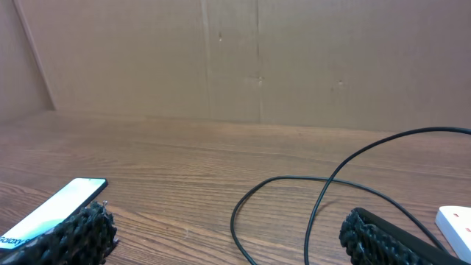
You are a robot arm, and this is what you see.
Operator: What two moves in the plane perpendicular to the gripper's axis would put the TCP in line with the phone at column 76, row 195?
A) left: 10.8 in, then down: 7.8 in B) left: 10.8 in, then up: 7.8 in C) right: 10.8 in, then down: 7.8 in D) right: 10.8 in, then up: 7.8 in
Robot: A
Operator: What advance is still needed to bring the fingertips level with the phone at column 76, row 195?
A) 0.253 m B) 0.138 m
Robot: A
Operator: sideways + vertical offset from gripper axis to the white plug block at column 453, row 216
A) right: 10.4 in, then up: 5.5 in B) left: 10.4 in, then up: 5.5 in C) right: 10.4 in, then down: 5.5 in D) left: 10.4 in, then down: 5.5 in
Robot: C
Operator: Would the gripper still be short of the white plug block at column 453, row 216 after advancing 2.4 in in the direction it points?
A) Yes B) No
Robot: A
